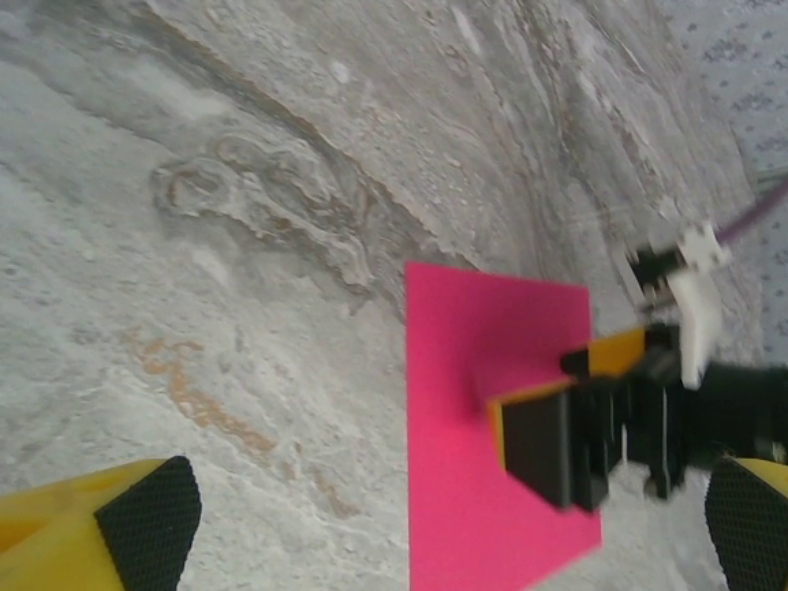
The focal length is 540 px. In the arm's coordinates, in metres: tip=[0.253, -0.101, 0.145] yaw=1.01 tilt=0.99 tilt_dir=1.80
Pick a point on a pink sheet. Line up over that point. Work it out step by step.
Pink sheet: at (486, 538)
Spot straight below the gripper: (164, 437)
Error right in the picture ≈ 0.178 m
Error up in the picture ≈ -0.067 m
Picture right, in the arm's axes = (cos(yaw), sin(yaw)) = (cos(1.01), sin(1.01)) = (0.532, 0.847)
Picture up, in the arm's axes = (-sin(yaw), cos(yaw)) = (-0.847, 0.532)
Move = error right × picture right + error up × picture up = 0.178 × (0.532, 0.847) + (-0.067) × (-0.847, 0.532) = (0.151, 0.115) m
Goal = tip + move = (0.253, -0.101) + (0.151, 0.115) = (0.404, 0.014) m
Length of the move = √(0.151² + 0.115²) = 0.190 m
Already lined up (within 0.02 m)? 0.190 ≥ 0.02, so no
